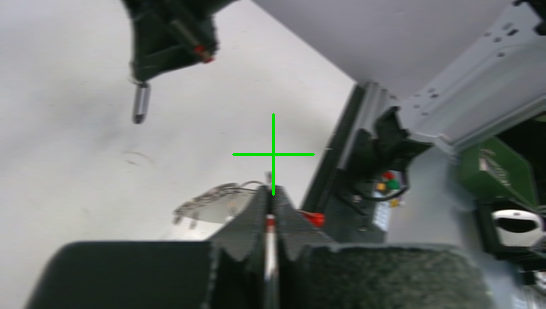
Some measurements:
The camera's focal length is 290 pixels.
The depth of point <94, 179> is 13.5in.
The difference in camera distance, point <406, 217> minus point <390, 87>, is -8.2in.
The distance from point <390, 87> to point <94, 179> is 28.1in.
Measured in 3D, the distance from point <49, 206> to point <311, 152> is 15.3in.
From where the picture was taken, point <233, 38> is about 23.2in away.
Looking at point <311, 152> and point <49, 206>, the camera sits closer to point <49, 206>.
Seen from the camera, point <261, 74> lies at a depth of 22.6in.
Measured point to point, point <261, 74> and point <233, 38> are 3.9in apart.
